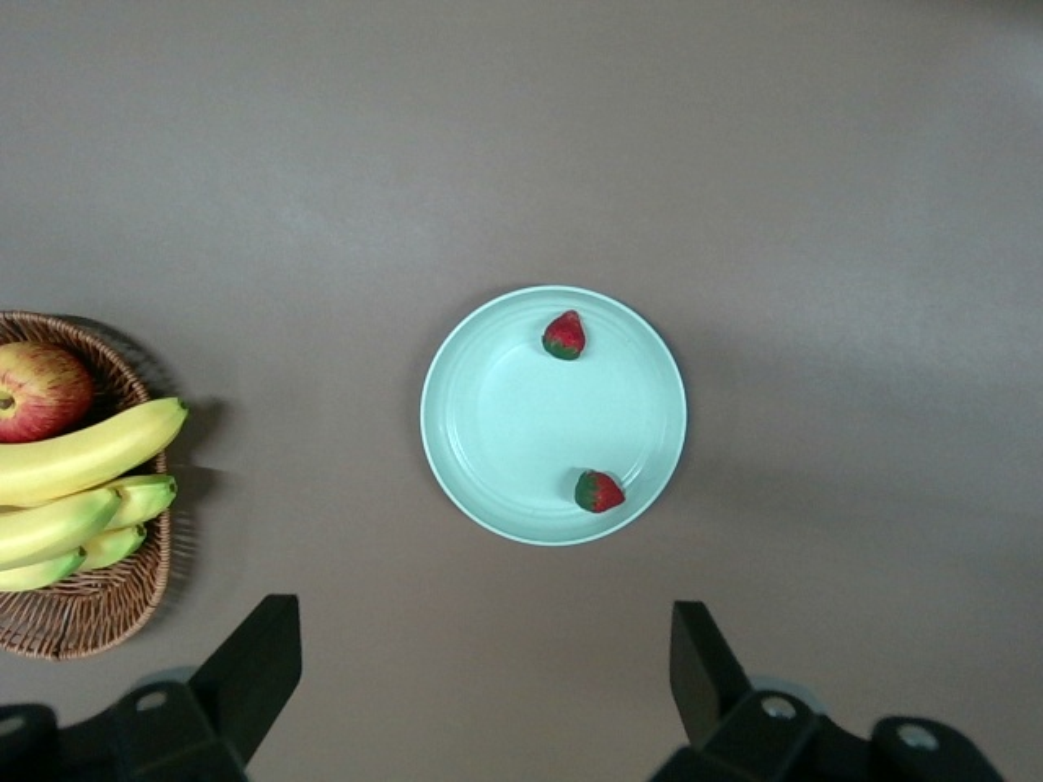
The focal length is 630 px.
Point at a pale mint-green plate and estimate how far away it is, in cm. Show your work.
Pixel: (515, 419)
Opposite edges: (421, 415), (685, 415)
Apparent span = 685 − 421 = 264 px
Physical span ≈ 19.8 cm
Distance = focal length × physical span / apparent span = 630 × 19.8 / 264 = 47.2 cm
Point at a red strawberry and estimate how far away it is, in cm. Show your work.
Pixel: (563, 338)
Opposite edges: (550, 353), (580, 323)
Apparent span = √((580 − 550)² + (353 − 323)²) = 42 px
Physical span ≈ 3.1 cm
Distance = focal length × physical span / apparent span = 630 × 3.1 / 42 = 46.5 cm
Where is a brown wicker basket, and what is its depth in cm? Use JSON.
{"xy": [88, 611], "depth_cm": 52.3}
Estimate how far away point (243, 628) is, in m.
0.130
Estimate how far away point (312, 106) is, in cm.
46.2
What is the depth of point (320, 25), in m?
0.453
